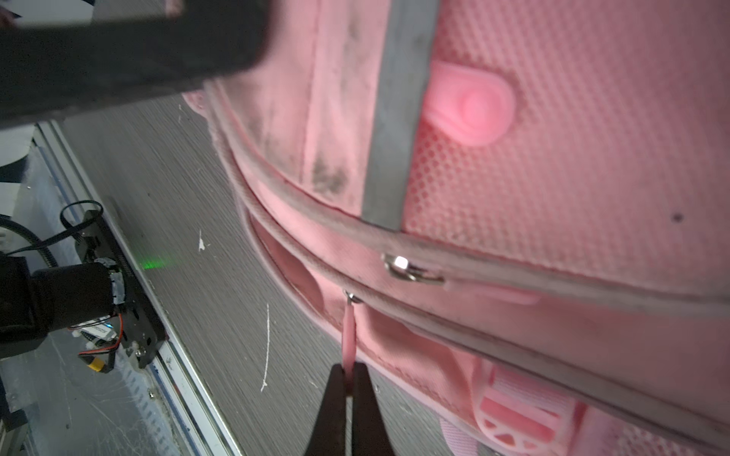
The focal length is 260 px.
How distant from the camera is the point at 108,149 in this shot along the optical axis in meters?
0.320

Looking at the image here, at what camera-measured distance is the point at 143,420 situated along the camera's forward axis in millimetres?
315

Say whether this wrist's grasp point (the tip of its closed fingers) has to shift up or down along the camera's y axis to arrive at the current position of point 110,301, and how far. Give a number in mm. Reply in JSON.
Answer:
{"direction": "down", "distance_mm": 28}

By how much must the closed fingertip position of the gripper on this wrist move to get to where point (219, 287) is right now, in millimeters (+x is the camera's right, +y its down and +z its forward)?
(-127, 2, 155)

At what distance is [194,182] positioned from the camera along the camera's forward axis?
256 millimetres

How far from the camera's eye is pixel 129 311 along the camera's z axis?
303 mm

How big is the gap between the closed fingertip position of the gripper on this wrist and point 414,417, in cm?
11.4

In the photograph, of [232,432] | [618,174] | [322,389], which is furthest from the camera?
[232,432]

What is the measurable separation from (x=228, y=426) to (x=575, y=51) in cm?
34.2

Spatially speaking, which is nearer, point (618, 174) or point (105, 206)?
point (618, 174)

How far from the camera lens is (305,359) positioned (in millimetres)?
210

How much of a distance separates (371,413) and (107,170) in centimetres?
42.3

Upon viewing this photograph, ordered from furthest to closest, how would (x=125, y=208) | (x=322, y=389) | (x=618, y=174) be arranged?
(x=125, y=208) > (x=322, y=389) > (x=618, y=174)

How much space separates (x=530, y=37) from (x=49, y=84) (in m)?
0.092

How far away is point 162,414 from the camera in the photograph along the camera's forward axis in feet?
0.978

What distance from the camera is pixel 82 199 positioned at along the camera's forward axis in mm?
352

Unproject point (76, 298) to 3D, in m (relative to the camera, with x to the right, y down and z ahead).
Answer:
(-0.297, 0.070, 0.277)

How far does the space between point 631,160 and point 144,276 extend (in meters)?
0.396

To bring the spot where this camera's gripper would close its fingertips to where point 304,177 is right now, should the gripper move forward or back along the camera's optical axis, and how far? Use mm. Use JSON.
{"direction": "back", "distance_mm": 36}

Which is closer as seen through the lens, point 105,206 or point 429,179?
point 429,179

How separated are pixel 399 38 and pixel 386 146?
0.019m

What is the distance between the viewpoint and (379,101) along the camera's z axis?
5.3 cm

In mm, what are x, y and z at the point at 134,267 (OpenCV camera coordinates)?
(-262, 43, 311)

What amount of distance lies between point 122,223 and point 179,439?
0.248 meters

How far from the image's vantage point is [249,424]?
24.2 centimetres

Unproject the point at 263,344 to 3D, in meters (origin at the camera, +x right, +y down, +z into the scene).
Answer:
(-0.078, 0.096, 0.229)

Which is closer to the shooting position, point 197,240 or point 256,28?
point 256,28
